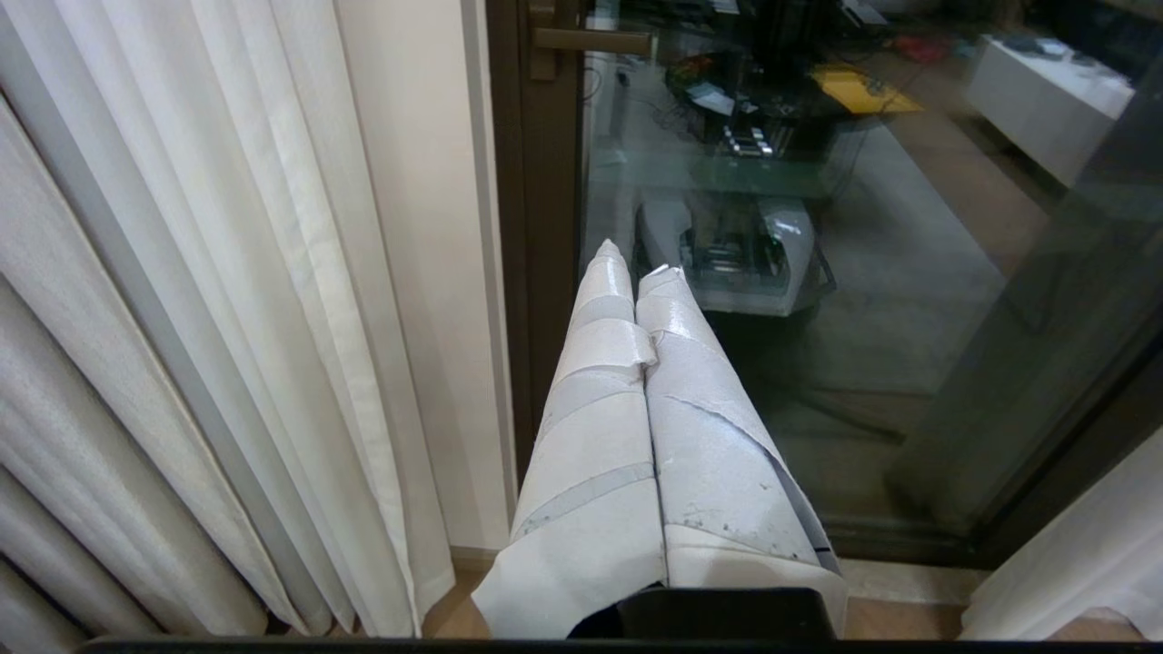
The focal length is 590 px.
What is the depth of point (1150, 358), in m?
0.86
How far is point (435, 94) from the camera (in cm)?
57.5
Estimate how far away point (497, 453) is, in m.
0.97
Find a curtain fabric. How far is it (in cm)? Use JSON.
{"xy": [1039, 591], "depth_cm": 93.2}
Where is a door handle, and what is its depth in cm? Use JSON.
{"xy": [551, 37], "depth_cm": 57.3}
